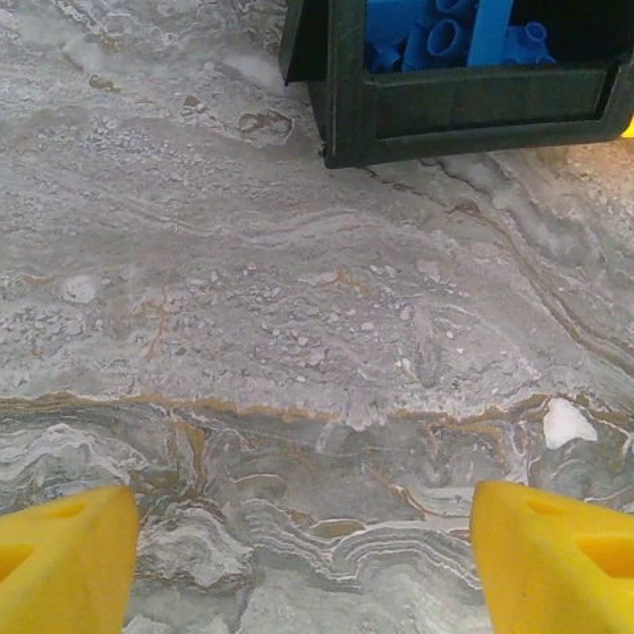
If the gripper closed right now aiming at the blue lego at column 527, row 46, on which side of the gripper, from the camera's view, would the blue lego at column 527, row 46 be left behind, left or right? right
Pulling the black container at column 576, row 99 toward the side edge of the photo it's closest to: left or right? right
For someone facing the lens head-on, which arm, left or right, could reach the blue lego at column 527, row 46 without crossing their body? left
